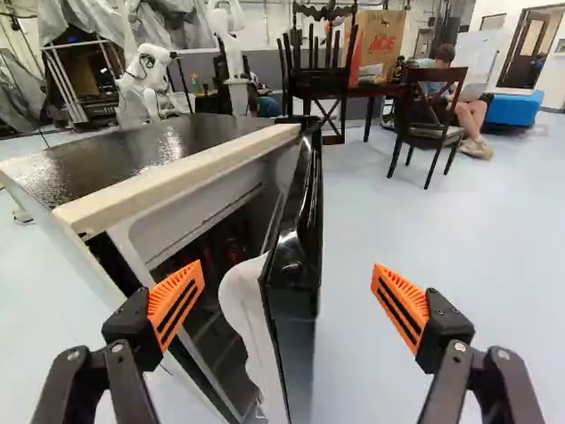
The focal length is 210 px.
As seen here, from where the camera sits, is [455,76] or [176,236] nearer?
[176,236]

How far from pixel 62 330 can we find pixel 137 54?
2.160 metres

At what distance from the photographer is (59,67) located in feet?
12.549

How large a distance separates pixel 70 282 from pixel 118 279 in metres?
1.416

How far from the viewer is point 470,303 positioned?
923 mm

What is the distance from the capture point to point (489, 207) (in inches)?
60.90

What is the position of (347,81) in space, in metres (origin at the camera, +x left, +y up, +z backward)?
(-0.567, 1.140, -1.877)

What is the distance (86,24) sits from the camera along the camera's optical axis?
3.499m

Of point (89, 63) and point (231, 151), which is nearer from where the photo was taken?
point (231, 151)

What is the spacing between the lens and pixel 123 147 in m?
0.384

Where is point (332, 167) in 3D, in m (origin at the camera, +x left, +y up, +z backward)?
(-0.556, 0.480, -2.342)

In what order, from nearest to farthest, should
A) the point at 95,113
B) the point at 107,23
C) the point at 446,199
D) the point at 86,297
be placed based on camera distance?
the point at 86,297 → the point at 446,199 → the point at 107,23 → the point at 95,113

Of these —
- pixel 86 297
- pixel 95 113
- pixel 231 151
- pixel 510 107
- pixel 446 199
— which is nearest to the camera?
pixel 231 151

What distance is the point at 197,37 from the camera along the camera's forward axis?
134.79 inches

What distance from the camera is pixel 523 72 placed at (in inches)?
179.65

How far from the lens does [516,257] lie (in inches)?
44.18

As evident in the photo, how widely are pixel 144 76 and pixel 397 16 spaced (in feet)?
8.015

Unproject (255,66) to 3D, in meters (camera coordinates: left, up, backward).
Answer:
(0.426, 2.299, -3.451)

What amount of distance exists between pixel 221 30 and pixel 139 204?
5.774ft

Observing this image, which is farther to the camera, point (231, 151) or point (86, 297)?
point (86, 297)

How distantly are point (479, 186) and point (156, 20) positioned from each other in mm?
4290

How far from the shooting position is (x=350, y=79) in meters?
2.160

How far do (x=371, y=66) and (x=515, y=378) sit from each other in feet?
8.381
